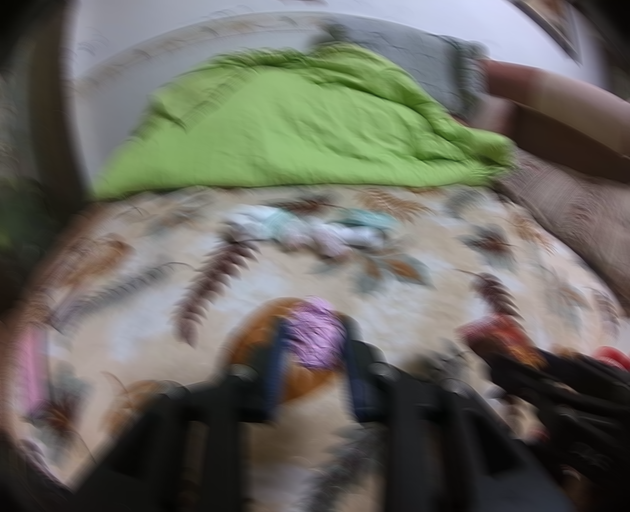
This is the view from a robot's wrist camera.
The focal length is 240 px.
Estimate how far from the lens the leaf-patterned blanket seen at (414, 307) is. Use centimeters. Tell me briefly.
Estimated at 25.8 cm.

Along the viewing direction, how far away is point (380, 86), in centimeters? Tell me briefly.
Close to 58.7 cm.

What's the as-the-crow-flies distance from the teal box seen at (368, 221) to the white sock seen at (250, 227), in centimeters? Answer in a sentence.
It comes to 16.8 cm.

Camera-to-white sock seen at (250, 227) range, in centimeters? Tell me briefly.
Close to 33.8 cm.

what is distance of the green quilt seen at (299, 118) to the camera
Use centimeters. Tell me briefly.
Around 54.4 cm.

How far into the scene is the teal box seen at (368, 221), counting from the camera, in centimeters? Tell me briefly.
About 33.0 cm.

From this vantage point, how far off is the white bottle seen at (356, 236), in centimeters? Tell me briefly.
33.6 cm.

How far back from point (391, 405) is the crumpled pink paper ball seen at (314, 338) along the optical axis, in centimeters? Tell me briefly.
Around 4.2 cm deeper.

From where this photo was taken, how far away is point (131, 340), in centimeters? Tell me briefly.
Roughly 20.5 cm from the viewpoint.

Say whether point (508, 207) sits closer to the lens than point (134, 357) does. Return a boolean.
false

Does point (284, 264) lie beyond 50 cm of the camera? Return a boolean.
false

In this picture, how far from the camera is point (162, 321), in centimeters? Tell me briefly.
Maybe 23.0 cm.

